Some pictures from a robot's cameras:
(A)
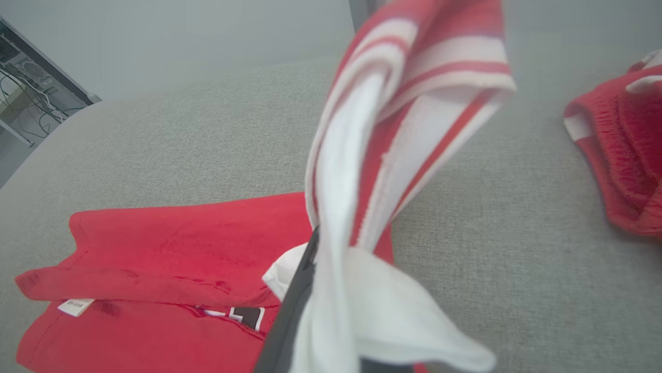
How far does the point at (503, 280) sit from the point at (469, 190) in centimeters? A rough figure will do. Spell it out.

six centimetres

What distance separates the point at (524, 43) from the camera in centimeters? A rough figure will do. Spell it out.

twenty-five centimetres

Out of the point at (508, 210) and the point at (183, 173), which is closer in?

the point at (508, 210)

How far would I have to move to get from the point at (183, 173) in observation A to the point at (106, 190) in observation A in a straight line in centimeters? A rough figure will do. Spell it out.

eleven centimetres

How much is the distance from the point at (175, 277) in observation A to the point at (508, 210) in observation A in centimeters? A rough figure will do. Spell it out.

twenty-three centimetres

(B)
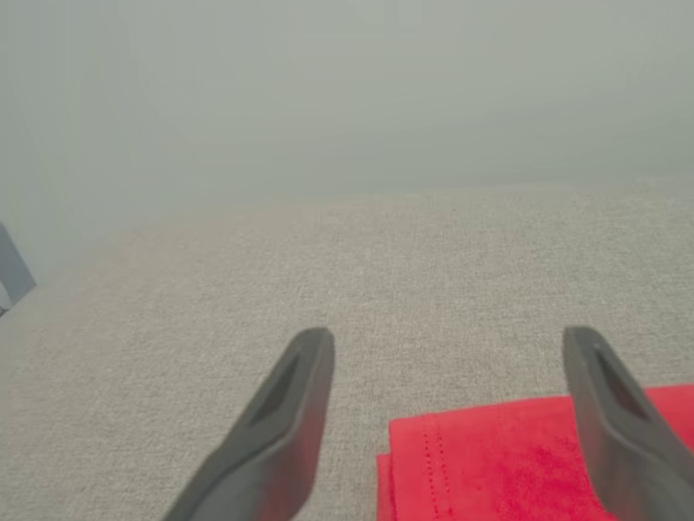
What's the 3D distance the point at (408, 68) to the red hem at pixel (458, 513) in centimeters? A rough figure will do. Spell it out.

fifty-six centimetres

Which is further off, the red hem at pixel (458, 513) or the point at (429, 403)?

the point at (429, 403)

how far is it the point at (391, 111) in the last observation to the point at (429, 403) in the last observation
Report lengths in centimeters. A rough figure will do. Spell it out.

fifty-one centimetres

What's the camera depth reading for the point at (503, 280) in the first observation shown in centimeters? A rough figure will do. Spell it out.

fourteen centimetres

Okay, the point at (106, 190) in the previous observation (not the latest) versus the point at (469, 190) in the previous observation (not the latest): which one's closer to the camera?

the point at (469, 190) in the previous observation (not the latest)

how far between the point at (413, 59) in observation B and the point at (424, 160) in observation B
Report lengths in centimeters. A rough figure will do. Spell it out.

twelve centimetres

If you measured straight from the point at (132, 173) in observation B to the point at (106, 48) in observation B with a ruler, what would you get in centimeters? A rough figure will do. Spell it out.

sixteen centimetres

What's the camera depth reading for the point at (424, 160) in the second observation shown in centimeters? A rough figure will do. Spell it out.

seventy centimetres

